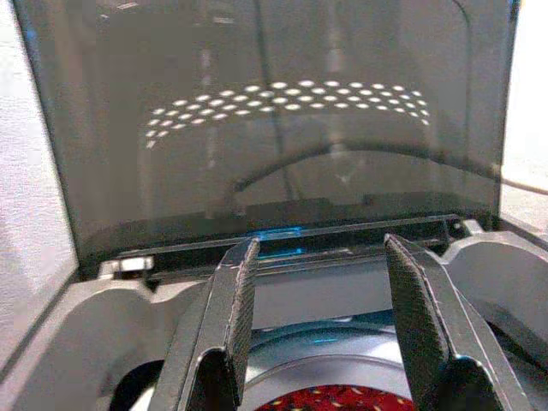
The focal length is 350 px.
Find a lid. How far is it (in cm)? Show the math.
Pixel: (217, 119)
Edge pixels: (50, 131), (503, 131)
Span in the image = 503 - 50 = 453 px
Real span: about 42.1 cm
Distance from the camera = focal length * real span / span in the image = 350 * 42.1 / 453 = 32.5 cm
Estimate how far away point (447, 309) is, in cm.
7.3
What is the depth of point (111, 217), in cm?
32.4
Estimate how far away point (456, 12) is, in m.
0.312
